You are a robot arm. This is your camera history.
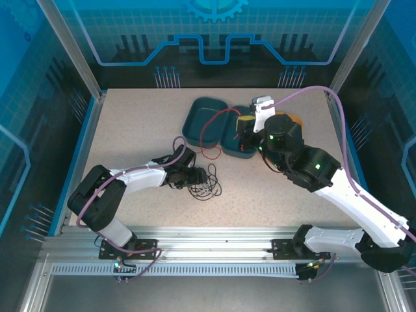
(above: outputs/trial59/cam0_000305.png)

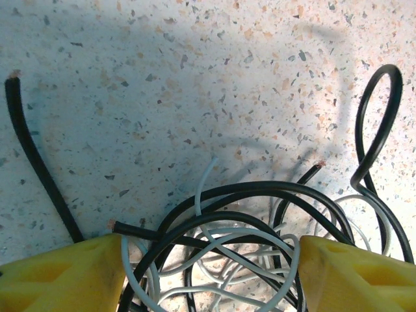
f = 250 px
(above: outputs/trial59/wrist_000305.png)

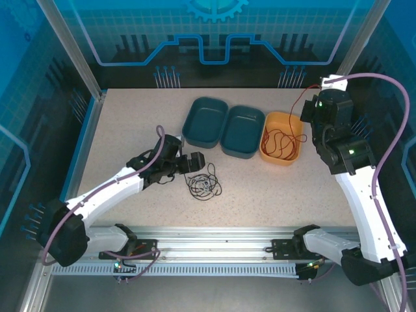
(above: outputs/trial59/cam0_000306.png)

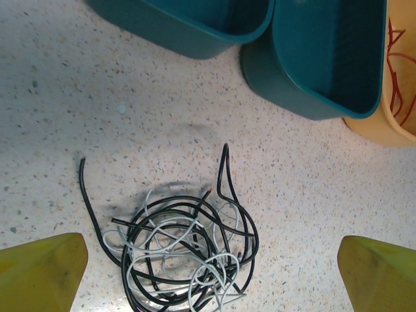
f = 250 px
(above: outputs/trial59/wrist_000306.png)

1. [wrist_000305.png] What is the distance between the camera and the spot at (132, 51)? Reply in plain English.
84 mm from the camera.
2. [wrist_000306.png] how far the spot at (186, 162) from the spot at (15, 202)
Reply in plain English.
It's about 132 mm.
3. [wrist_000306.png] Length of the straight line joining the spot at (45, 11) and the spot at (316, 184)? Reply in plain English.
It's about 324 mm.
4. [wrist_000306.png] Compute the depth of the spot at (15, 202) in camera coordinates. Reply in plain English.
About 174 mm from the camera.
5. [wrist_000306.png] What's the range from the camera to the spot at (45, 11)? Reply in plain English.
193 mm from the camera.
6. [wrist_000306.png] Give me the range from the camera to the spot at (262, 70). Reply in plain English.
Looks like 241 mm.
